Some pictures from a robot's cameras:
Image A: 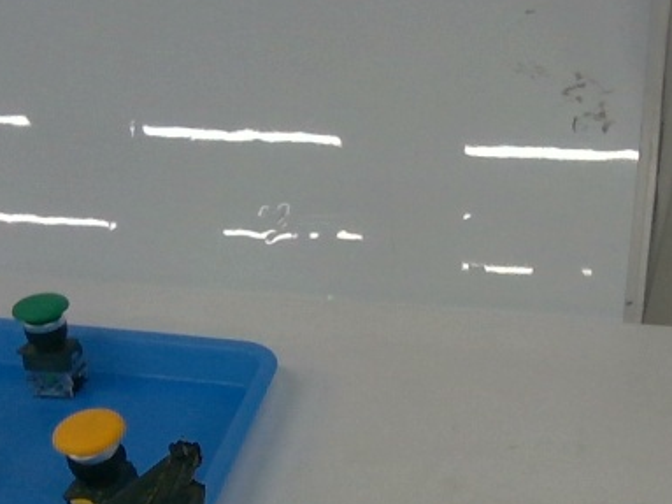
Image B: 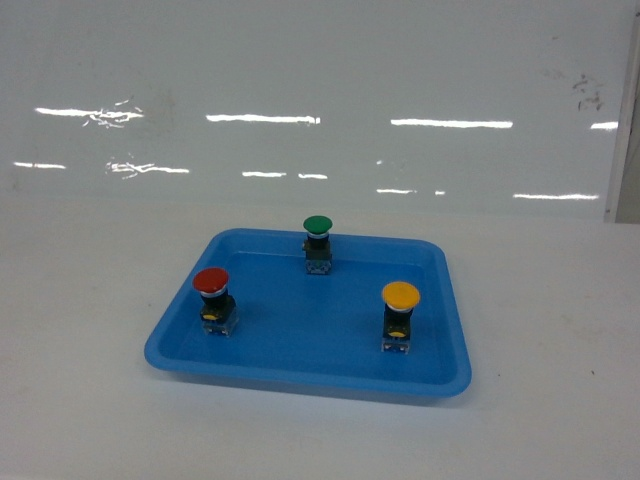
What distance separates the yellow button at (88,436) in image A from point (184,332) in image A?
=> 24.3 cm
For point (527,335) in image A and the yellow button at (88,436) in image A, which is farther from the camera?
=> point (527,335) in image A
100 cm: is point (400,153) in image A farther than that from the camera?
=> nope
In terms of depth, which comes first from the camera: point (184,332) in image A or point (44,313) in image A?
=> point (44,313) in image A
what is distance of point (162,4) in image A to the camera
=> 73.7 cm
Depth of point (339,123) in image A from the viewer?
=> 71.9 cm
